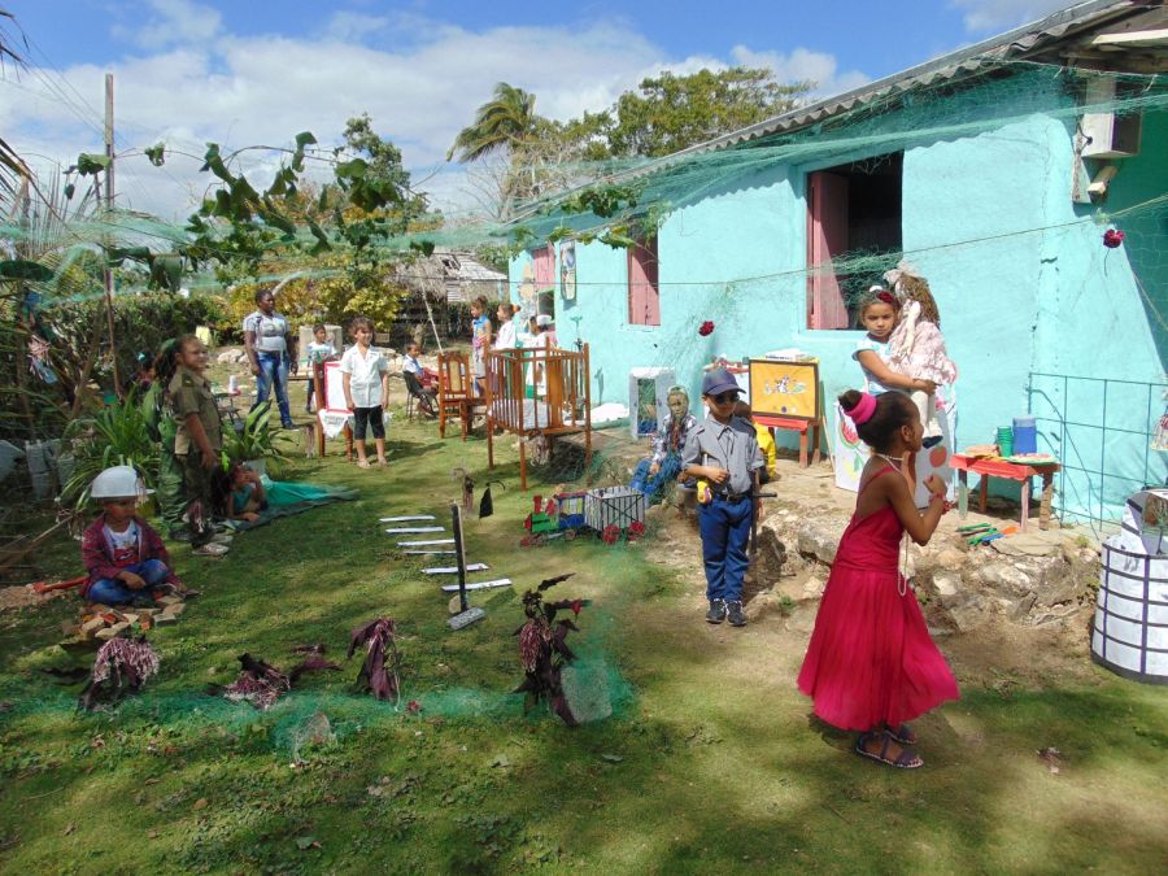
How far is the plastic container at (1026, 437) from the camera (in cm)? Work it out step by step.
Edges: (1024, 415), (1026, 455)
Physical size: about 26.4 cm
Apparent size = sqrt((1026 - 1024)^2 + (455 - 415)^2) = 40 px
Focal length: about 810 px
Depth = focal length * physical size / apparent size = 810 * 26.4 / 40 = 534.6 cm
